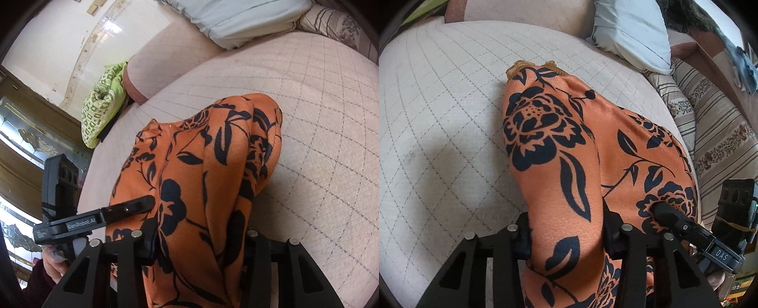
Between the surface at (458, 239) and the lacy tan hem located at (515, 68), the distance is 7.2 inches.
The depth of the surface at (458, 239) is 3.7 inches.
From where the picture was taken, the lacy tan hem located at (515, 68) is about 5.1 inches away.
From the lens, the surface at (497, 54) is about 7.1 inches away.
Depth-wise, of the surface at (598, 262) and the surface at (613, 100), the nearer is the surface at (598, 262).
